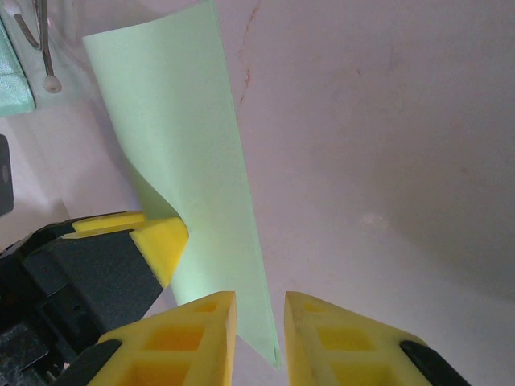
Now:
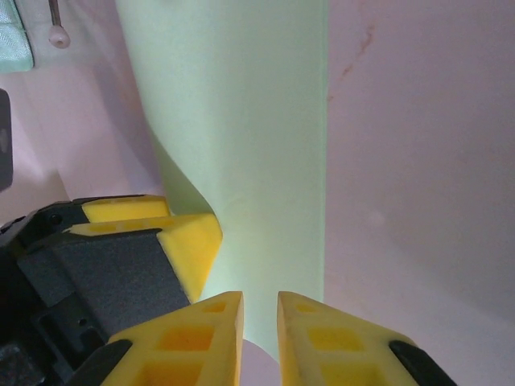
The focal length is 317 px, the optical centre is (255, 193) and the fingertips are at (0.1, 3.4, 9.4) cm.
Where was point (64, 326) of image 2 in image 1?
[62, 311]
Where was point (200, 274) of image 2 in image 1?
[170, 265]
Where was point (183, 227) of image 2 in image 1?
[152, 227]
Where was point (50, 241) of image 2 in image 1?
[46, 246]
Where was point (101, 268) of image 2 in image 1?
[88, 262]
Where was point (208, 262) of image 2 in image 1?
[176, 255]
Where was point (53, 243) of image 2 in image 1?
[49, 246]
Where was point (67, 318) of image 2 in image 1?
[64, 304]
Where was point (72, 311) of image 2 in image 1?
[67, 299]
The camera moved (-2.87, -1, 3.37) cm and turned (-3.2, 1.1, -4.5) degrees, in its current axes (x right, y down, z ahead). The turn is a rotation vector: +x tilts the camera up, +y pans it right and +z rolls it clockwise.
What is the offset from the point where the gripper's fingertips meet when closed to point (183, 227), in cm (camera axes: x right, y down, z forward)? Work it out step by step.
In image 1: (152, 227)
Lens distortion: small
Without the rotation = (152, 227) rotated by (3.2, -1.1, 4.5) degrees = (144, 201)
Parallax in x = 144 − 183 = -39 px
Pixels from centre = 144 − 255 = -111 px
Depth = (focal length × move right − pixels from centre × move ahead) ÷ parallax = (317 × (-2.87) − (-111) × 3.37) ÷ (-39) = (-909.79 − (-374.07)) ÷ (-39) = -535.72 ÷ (-39) = 13.7 cm
Right of the camera = (x − centre x) × depth ÷ focal length = (183 − 255) × 13.7 ÷ 317 = -3.1 cm
Down from the camera = (y − centre y) × depth ÷ focal length = (227 − 193) × 13.7 ÷ 317 = 1.5 cm
From the fingertips = (right, down, depth) − fingertips = (-3.1, 1.5, 13.7) − (0.1, 3.4, 9.4) = (-3.2, -1.9, 4.3) cm
Would the fingertips close on that exact spot? no
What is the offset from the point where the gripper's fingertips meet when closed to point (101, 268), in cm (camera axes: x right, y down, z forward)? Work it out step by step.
In image 1: (88, 262)
Lens distortion: small
Without the rotation = (88, 262) rotated by (3.2, -1.1, 4.5) degrees = (78, 231)
Parallax in y = 231 − 268 = -37 px
Pixels from centre = 231 − 193 = 38 px
Depth = (focal length × move down − pixels from centre × move ahead) ÷ parallax = (317 × (-1) − 38 × 3.37) ÷ (-37) = (-317 − 128.06) ÷ (-37) = -445.06 ÷ (-37) = 12.0 cm
Right of the camera = (x − centre x) × depth ÷ focal length = (101 − 255) × 12.0 ÷ 317 = -5.8 cm
Down from the camera = (y − centre y) × depth ÷ focal length = (268 − 193) × 12.0 ÷ 317 = 2.8 cm
From the fingertips = (right, down, depth) − fingertips = (-5.8, 2.8, 12.0) − (0.1, 3.4, 9.4) = (-5.9, -0.6, 2.6) cm
Would the fingertips close on that exact spot? no
